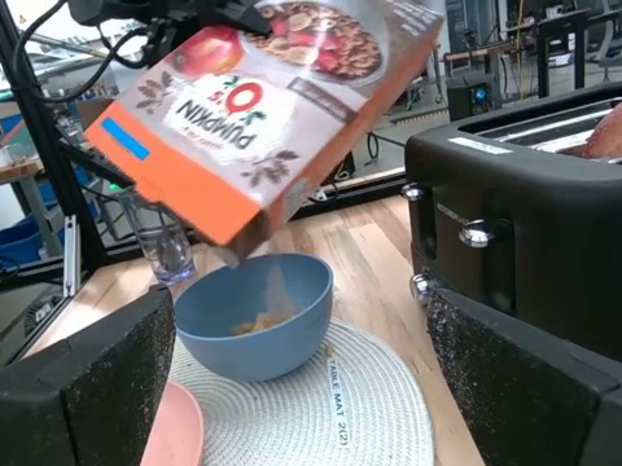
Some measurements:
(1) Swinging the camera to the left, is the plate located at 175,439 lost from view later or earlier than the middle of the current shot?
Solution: later
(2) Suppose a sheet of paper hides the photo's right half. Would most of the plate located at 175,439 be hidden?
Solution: no
